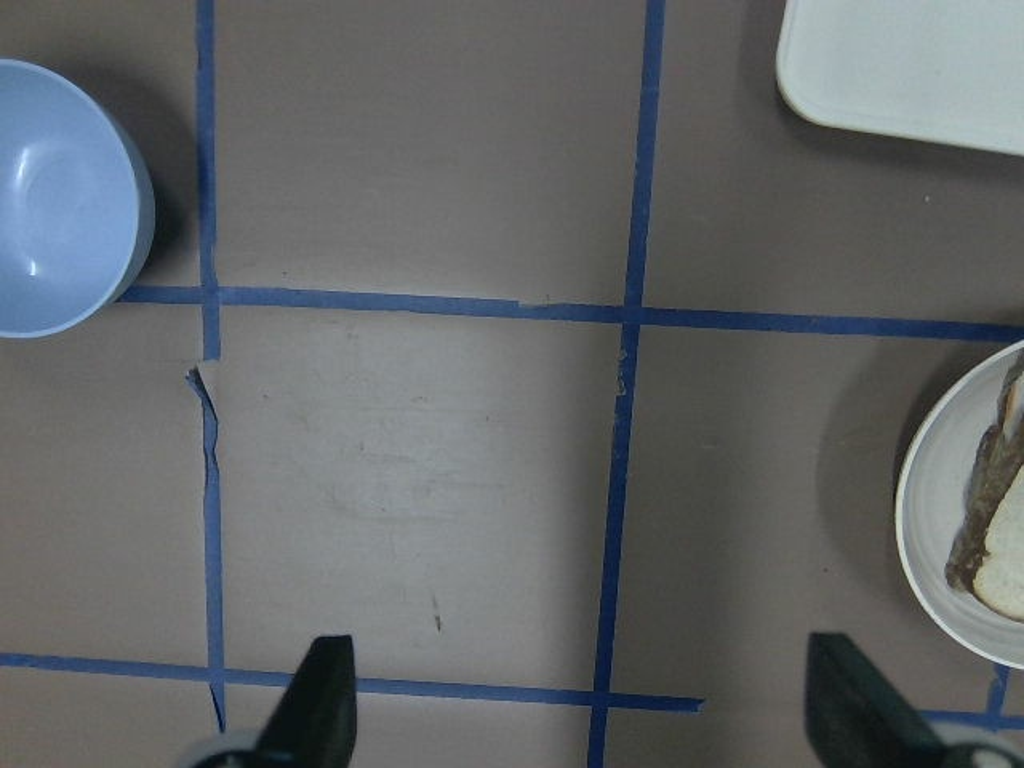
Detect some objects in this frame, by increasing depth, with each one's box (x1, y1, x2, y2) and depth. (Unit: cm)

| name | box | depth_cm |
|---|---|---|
| white plastic tray | [776, 0, 1024, 154] | 38.9 |
| blue bowl | [0, 59, 155, 338] | 41.2 |
| white plate | [896, 342, 1024, 669] | 42.4 |

